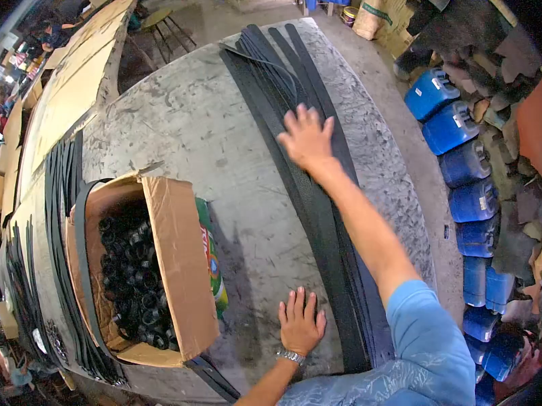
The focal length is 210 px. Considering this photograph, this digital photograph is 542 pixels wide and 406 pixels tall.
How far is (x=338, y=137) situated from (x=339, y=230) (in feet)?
0.762

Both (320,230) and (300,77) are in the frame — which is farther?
(300,77)

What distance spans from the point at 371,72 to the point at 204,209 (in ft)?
4.813

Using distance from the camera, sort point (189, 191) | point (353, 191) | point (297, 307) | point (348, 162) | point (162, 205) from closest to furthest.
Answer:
point (162, 205) < point (189, 191) < point (353, 191) < point (297, 307) < point (348, 162)

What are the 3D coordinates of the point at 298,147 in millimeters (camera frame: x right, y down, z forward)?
(61, -121, 437)

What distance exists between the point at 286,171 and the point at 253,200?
0.338 ft

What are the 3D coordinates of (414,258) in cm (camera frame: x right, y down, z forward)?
(37.8, 14.0, 43.5)

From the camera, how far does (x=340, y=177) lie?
0.396 metres

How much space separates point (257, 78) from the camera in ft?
1.723

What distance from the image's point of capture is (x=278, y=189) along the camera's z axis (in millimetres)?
487

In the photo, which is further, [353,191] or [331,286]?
[331,286]

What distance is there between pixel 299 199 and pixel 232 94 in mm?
356

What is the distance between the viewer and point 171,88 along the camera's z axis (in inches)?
22.28

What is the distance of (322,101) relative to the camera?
1.619 ft

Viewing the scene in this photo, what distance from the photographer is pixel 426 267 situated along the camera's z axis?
42.7 centimetres

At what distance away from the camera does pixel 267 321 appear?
1.486ft

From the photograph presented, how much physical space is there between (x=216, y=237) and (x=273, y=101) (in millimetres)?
379

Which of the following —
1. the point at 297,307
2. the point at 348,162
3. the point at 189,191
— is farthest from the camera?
the point at 348,162

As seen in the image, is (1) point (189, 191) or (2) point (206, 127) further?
(2) point (206, 127)

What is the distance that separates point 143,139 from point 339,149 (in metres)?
0.581

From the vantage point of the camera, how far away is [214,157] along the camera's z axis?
1.699ft

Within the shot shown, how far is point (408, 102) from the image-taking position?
1.136 metres

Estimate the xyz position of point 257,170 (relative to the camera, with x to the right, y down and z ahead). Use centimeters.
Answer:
(-3.2, -7.8, 49.7)
